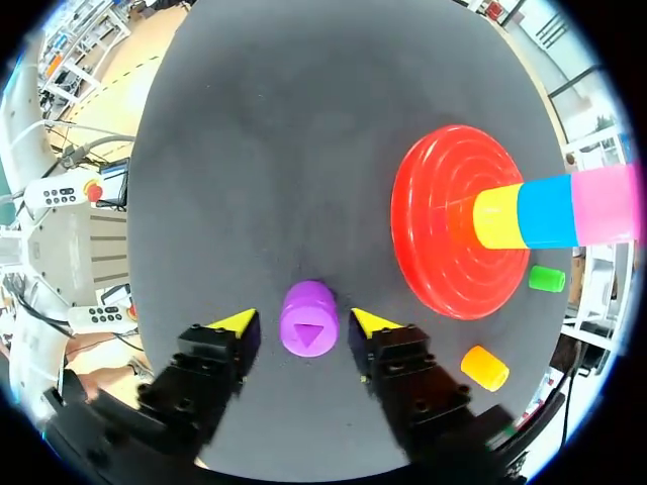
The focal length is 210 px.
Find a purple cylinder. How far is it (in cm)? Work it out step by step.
Location: (308, 319)
Edge pixels: (279, 319), (338, 319)
Size in the image = 338 - 279 = 59 px
Real size ≈ 2.8 cm
Depth = focal length * real size / size in the image = 210 * 2.8 / 59 = 10.0 cm
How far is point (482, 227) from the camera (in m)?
0.117
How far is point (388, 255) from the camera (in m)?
0.147
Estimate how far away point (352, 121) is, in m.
0.148
